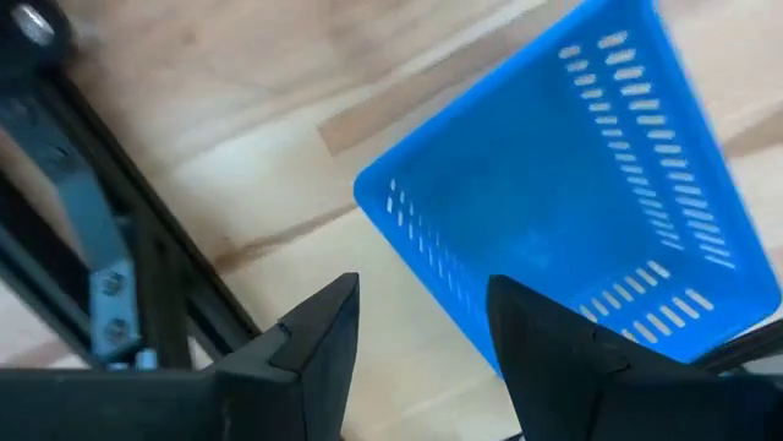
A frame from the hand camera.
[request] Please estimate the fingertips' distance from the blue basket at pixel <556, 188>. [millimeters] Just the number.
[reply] 128
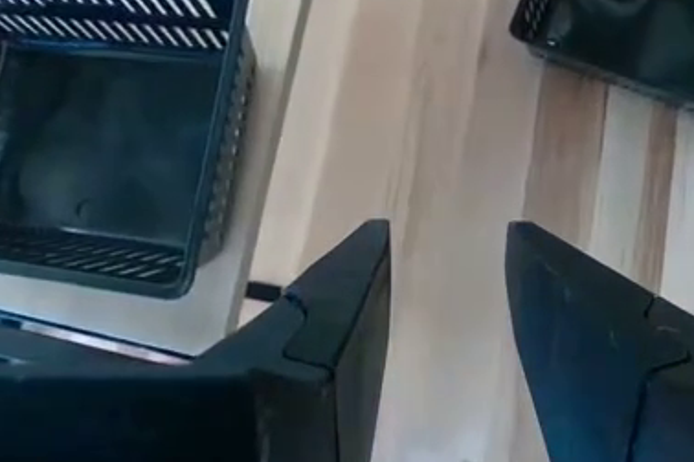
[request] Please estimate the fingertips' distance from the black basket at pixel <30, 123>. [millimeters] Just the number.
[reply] 234
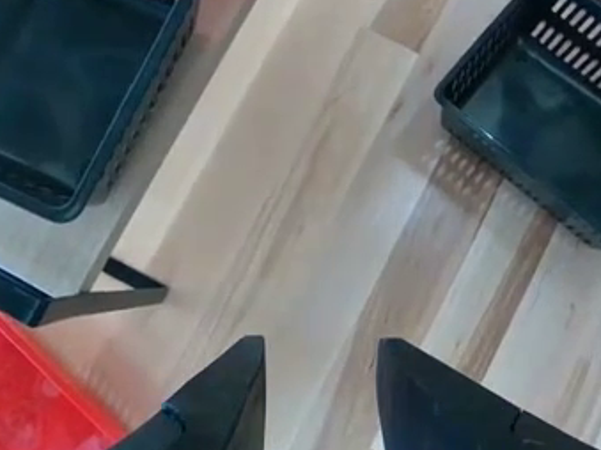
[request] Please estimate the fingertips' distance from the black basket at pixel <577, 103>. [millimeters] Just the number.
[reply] 359
